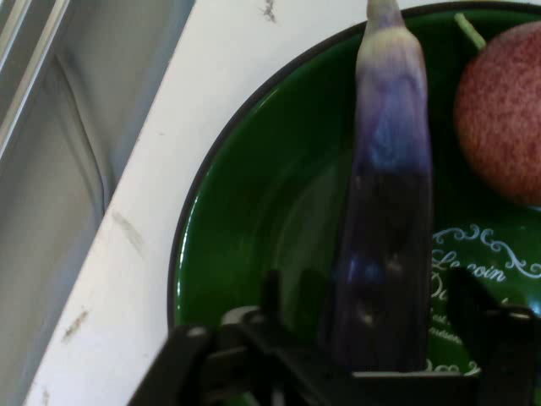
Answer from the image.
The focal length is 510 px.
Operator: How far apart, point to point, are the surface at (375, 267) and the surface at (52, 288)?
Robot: Close to 529 millimetres.
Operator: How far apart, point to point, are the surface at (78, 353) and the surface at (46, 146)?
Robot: Close to 312 millimetres.
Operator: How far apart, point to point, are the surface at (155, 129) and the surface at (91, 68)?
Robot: Close to 295 millimetres.
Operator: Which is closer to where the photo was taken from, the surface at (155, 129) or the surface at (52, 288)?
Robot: the surface at (155, 129)
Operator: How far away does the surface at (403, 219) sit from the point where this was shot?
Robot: That's 176 millimetres.
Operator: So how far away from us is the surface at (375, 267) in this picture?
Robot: Somewhere near 176 millimetres.
